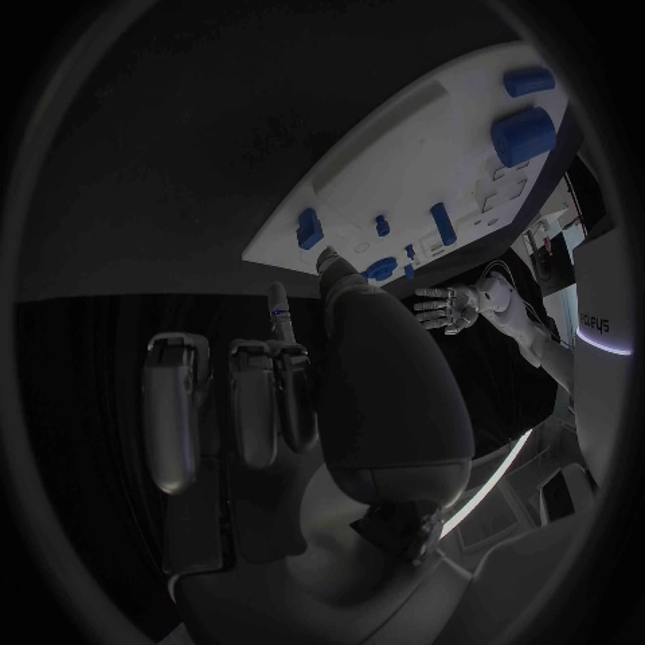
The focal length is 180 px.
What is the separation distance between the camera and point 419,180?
122 mm

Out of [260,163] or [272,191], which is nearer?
[260,163]

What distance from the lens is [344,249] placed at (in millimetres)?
242

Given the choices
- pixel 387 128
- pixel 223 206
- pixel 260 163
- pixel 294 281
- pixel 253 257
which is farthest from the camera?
pixel 294 281

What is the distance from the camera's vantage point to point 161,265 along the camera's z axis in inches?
6.09

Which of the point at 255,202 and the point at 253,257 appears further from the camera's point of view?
the point at 253,257

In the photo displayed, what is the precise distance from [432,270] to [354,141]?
51.0 centimetres

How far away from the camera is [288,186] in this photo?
0.430ft

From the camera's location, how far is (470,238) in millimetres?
286

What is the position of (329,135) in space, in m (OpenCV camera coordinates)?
(0.008, -0.103, 0.098)

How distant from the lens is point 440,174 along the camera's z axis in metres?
0.12

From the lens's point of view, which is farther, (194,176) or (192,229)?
(192,229)

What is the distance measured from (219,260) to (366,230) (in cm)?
17.0

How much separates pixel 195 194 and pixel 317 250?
0.15 meters

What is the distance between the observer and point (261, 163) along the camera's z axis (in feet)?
0.35

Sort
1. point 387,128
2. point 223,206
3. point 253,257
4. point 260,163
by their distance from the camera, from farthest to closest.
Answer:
point 253,257 > point 223,206 > point 260,163 > point 387,128

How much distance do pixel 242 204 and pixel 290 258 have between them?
0.10m

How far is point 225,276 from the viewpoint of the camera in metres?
0.23

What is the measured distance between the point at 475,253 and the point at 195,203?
64.1 cm

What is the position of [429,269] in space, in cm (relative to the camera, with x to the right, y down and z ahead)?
(32.8, -12.5, 46.7)

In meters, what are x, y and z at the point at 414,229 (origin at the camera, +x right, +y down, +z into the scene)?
(0.121, -0.094, 0.197)

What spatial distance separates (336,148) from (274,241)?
10.4 centimetres

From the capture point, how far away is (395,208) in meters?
0.15
